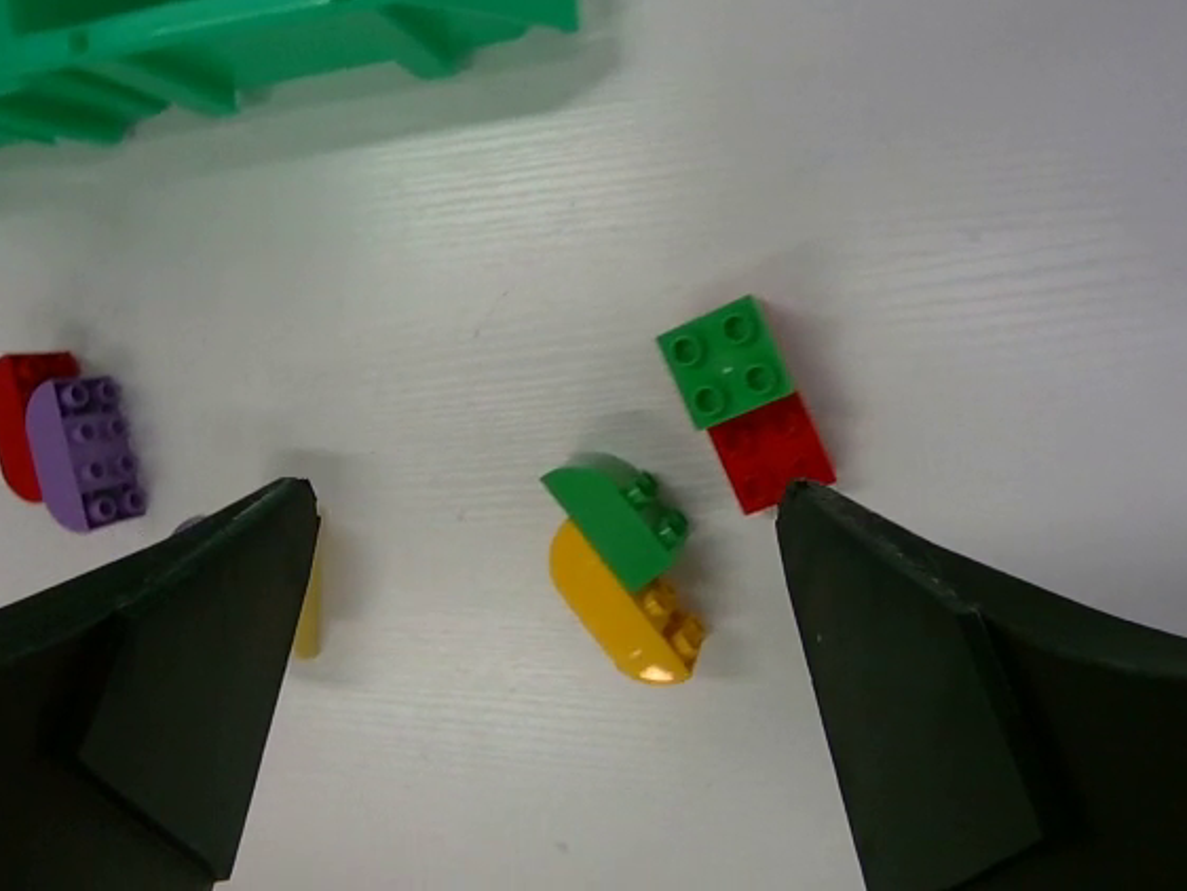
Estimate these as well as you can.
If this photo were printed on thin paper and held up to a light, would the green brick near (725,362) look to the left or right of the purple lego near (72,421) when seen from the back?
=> left
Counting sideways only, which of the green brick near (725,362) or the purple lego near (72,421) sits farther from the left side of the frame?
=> the green brick
